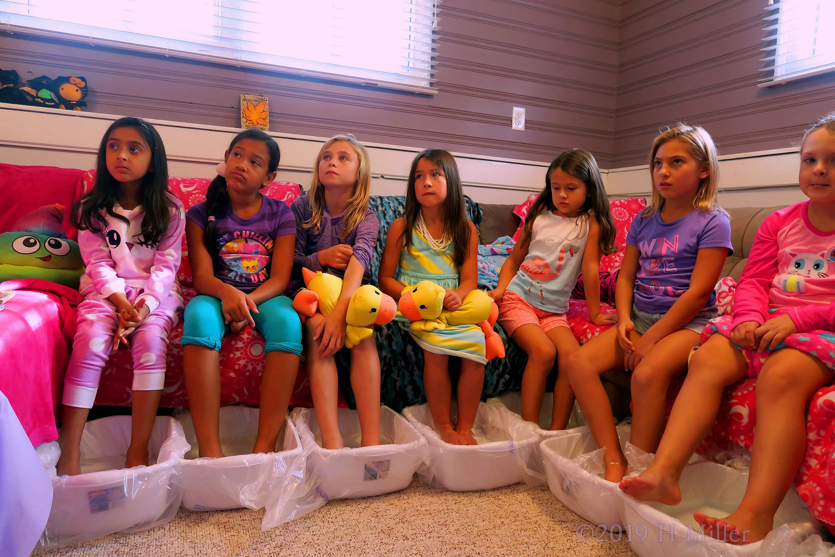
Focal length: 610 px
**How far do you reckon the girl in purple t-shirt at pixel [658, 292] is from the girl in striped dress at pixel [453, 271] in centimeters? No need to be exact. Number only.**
62

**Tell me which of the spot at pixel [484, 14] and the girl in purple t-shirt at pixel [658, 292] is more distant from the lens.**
spot at pixel [484, 14]

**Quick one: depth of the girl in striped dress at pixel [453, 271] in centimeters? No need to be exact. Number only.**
199

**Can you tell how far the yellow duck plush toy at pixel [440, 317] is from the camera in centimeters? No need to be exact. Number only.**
177

